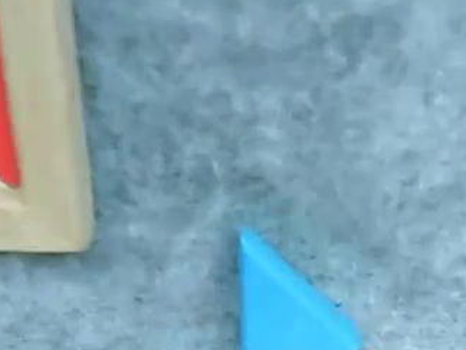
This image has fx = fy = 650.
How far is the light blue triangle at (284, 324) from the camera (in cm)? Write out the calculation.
True size ≈ 2.5 cm
Opposite edges: (240, 326), (353, 322)
Size in the image = √((353 − 240)² + (326 − 322)²) = 113 px
Depth = focal length × true size ÷ size in the image = 650 × 2.5 ÷ 113 = 14.4 cm
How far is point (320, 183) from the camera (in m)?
0.124
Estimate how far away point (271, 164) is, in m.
0.122
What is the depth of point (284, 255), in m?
0.132
